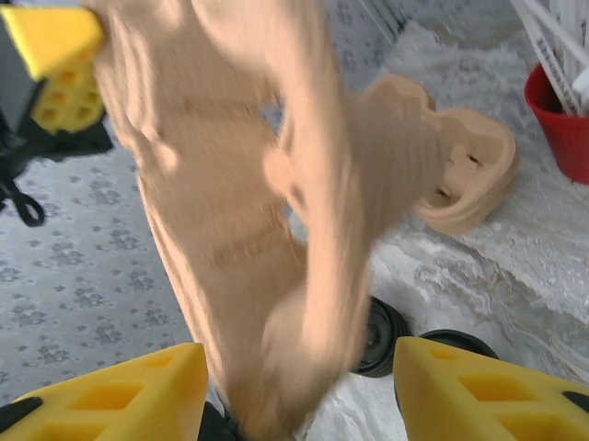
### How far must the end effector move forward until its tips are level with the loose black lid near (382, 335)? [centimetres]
24.3 cm

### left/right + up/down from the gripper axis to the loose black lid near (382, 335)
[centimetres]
right: 9.8 cm, then down: 22.0 cm

